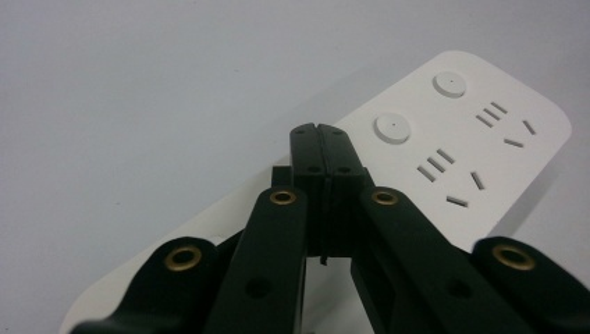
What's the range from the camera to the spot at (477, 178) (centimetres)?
11.3 centimetres.
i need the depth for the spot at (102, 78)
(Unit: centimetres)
17.4 centimetres.
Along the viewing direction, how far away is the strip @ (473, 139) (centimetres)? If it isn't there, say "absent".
12.3 centimetres.
